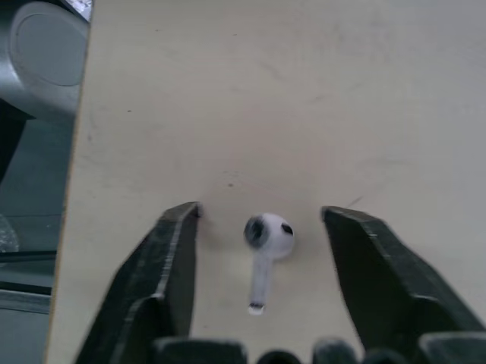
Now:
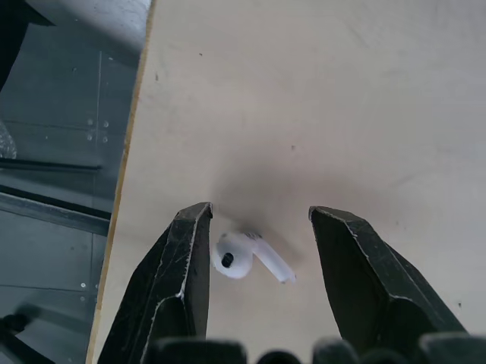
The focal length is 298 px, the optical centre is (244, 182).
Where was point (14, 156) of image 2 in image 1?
[16, 249]
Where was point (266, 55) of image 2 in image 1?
[191, 102]
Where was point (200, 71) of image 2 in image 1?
[130, 126]
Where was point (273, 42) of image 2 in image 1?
[196, 89]
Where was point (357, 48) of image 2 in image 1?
[276, 82]
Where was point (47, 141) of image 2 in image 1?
[49, 229]
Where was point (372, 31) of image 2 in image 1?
[288, 65]
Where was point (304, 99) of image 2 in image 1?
[234, 136]
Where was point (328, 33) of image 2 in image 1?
[246, 73]
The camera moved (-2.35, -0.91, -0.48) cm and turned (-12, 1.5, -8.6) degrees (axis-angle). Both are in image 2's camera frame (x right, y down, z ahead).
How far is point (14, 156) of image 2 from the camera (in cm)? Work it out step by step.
Match in image 1: (16, 249)
Lens distortion: small
Corrected for the turn = (16, 249) rotated by (12, -1.5, 8.6) degrees = (4, 151)
Disparity in x = 4 - 14 = -10 px
Pixels from centre = 4 - 244 = -240 px
Depth = (focal length · move right - pixels from centre · move ahead) / disparity = (298 · (-2.35) - (-240) · (-0.48)) / (-10) = (-700.3 - 115.2) / (-10) = -815.5 / (-10) = 81.5 cm
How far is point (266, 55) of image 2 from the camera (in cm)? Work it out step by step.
Match in image 1: (191, 102)
Lens distortion: small
Corrected for the turn = (191, 102) rotated by (12, -1.5, 8.6) degrees = (197, 21)
Disparity in x = 197 - 266 = -69 px
Pixels from centre = 197 - 244 = -47 px
Depth = (focal length · move right - pixels from centre · move ahead) / disparity = (298 · (-2.35) - (-47) · (-0.48)) / (-69) = (-700.3 - 22.56) / (-69) = -722.86 / (-69) = 10.5 cm
